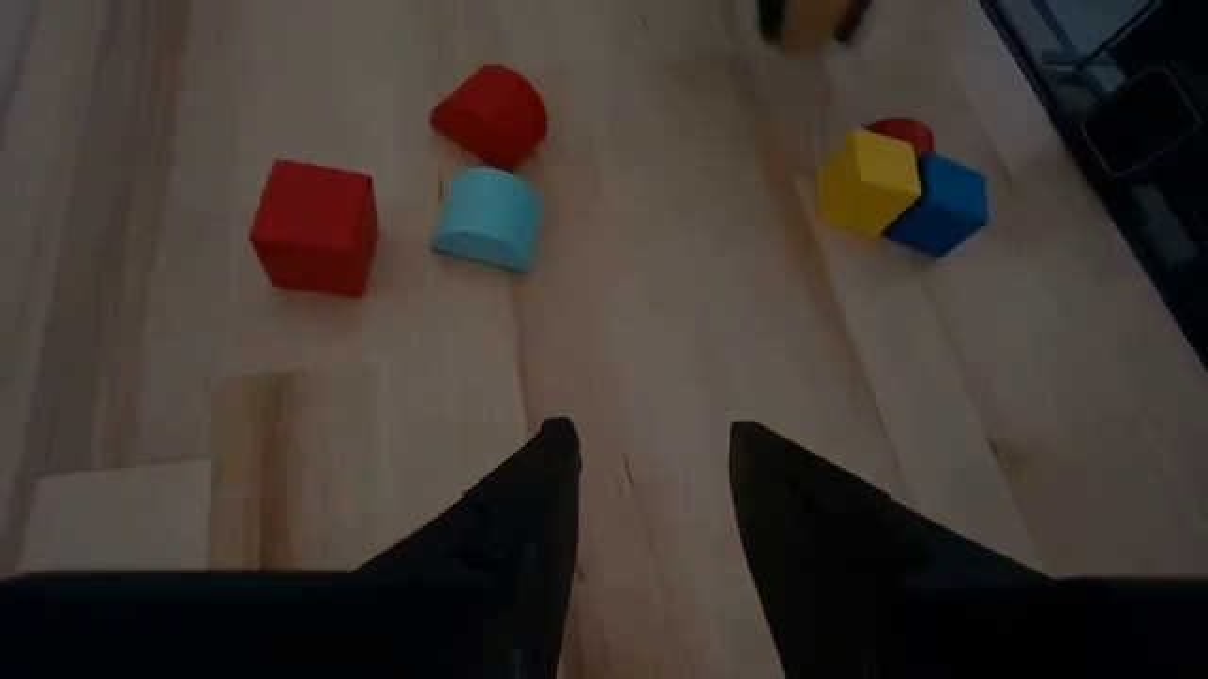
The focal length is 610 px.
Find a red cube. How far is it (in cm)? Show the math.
Location: (314, 225)
Edge pixels: (304, 291), (325, 166)
Apparent size = sqrt((325 - 304)^2 + (291 - 166)^2) = 127 px
Real size ≈ 4.1 cm
Depth = focal length * real size / apparent size = 610 * 4.1 / 127 = 19.7 cm
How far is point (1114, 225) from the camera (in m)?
0.335
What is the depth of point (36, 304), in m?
0.184
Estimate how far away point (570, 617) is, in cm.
18.3
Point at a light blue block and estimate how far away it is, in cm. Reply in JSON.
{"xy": [487, 215], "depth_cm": 21.5}
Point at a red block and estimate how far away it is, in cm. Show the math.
Location: (493, 114)
Edge pixels: (461, 84), (532, 155)
Apparent size = sqrt((532 - 461)^2 + (155 - 84)^2) = 100 px
Real size ≈ 3.8 cm
Depth = focal length * real size / apparent size = 610 * 3.8 / 100 = 23.2 cm
